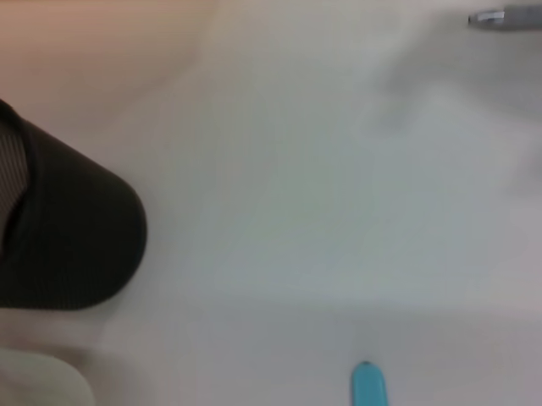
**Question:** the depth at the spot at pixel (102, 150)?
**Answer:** The spot at pixel (102, 150) appears at a camera distance of 29.7 cm.

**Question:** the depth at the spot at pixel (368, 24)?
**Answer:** The spot at pixel (368, 24) appears at a camera distance of 28.9 cm.

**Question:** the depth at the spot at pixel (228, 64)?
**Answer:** The spot at pixel (228, 64) appears at a camera distance of 29.7 cm.

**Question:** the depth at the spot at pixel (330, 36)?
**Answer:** The spot at pixel (330, 36) appears at a camera distance of 29.1 cm.

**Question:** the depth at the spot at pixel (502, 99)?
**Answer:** The spot at pixel (502, 99) appears at a camera distance of 26.7 cm.

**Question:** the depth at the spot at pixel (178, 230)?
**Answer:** The spot at pixel (178, 230) appears at a camera distance of 27.9 cm.

